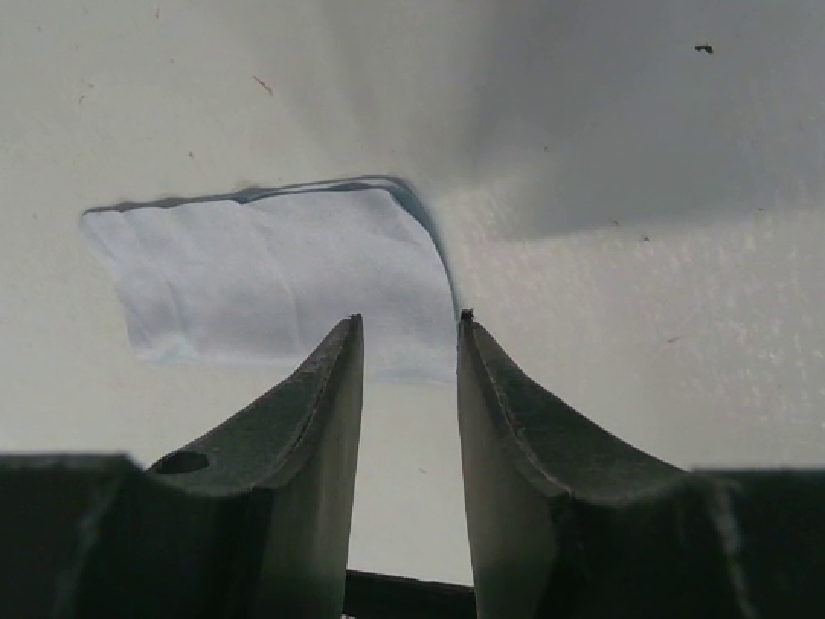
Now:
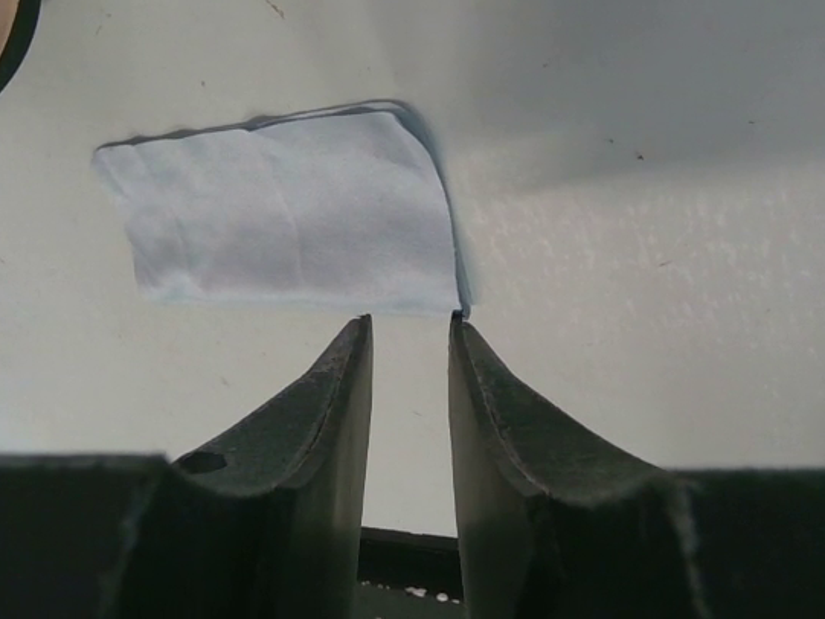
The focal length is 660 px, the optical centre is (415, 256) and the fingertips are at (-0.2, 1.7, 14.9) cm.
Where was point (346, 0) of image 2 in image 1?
[336, 80]
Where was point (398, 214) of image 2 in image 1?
[396, 286]
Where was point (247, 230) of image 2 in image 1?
[242, 297]
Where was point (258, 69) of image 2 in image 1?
[247, 143]
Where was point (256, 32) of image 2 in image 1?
[244, 108]
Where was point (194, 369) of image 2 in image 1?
[192, 425]
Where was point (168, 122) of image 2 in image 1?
[157, 190]
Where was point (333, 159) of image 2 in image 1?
[328, 232]
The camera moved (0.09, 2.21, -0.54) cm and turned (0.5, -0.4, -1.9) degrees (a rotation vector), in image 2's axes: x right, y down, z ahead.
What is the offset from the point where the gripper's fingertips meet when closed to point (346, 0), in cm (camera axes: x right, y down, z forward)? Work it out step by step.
Match in image 1: (336, 80)
Lens distortion: small
Without the rotation = (336, 80) rotated by (-0.5, 0.4, 1.9) degrees = (347, 84)
Disparity in y = 84 - 0 = 84 px
Pixels from centre = 84 - 256 = -172 px
Depth = (focal length · move down - pixels from centre · move ahead) / disparity = (660 · 2.21 - (-172) · (-0.54)) / 84 = (1458.6 - 92.88) / 84 = 1365.72 / 84 = 16.3 cm
Right of the camera = (x - centre x) · depth / focal length = (346 - 415) · 16.3 / 660 = -1.7 cm
Down from the camera = (y - centre y) · depth / focal length = (0 - 256) · 16.3 / 660 = -6.3 cm
Offset = (right, down, depth) - fingertips = (-1.7, -6.3, 16.3) - (-0.2, 1.7, 14.9) = (-1.5, -8.0, 1.4) cm
If I closed now, would that point be between the fingertips? no
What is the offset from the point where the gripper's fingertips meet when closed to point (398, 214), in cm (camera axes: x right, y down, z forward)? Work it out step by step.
Match in image 1: (396, 286)
Lens distortion: small
Without the rotation = (396, 286) rotated by (-0.5, 0.4, 1.9) degrees = (400, 291)
Disparity in y = 291 - 214 = 77 px
Pixels from centre = 291 - 256 = 35 px
Depth = (focal length · move down - pixels from centre · move ahead) / disparity = (660 · 2.21 - 35 · (-0.54)) / 77 = (1458.6 - (-18.9)) / 77 = 1477.5 / 77 = 19.2 cm
Right of the camera = (x - centre x) · depth / focal length = (398 - 415) · 19.2 / 660 = -0.5 cm
Down from the camera = (y - centre y) · depth / focal length = (214 - 256) · 19.2 / 660 = -1.2 cm
Offset = (right, down, depth) - fingertips = (-0.5, -1.2, 19.2) - (-0.2, 1.7, 14.9) = (-0.3, -2.9, 4.3) cm
If I closed now, would that point be between the fingertips? no
